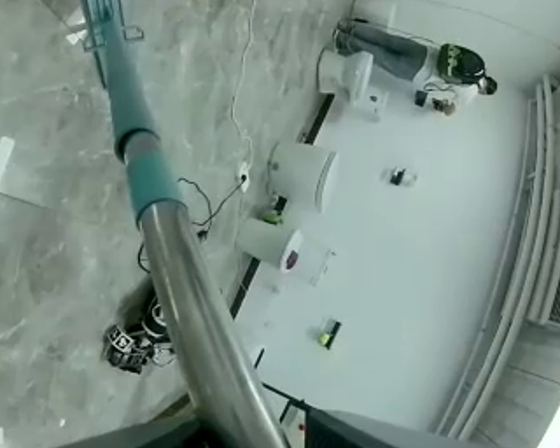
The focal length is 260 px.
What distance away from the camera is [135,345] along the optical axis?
94.3 cm

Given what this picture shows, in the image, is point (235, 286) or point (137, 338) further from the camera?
point (235, 286)

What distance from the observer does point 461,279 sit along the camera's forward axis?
2.40m

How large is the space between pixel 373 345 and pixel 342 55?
9.071 feet

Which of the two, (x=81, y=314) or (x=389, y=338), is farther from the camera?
(x=389, y=338)

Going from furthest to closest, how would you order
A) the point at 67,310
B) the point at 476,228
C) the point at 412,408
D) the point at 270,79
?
the point at 476,228, the point at 412,408, the point at 270,79, the point at 67,310

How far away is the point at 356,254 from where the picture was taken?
2597 millimetres

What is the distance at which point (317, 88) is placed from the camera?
2.65 metres

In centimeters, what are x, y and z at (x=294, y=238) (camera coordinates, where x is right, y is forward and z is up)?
(11.6, 205.8, -11.2)

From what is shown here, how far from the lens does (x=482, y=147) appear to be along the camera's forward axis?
2.76 m

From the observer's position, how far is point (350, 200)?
2.76 meters

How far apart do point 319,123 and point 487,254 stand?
2307 millimetres

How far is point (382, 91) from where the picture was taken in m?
2.65

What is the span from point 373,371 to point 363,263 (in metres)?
1.09

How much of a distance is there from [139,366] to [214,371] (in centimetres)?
123.6

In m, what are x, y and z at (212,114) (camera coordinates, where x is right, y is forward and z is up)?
(-0.292, 1.166, 0.497)

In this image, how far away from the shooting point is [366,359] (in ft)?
7.48

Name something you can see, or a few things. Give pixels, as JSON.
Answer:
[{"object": "metal pole", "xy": [214, 352]}]
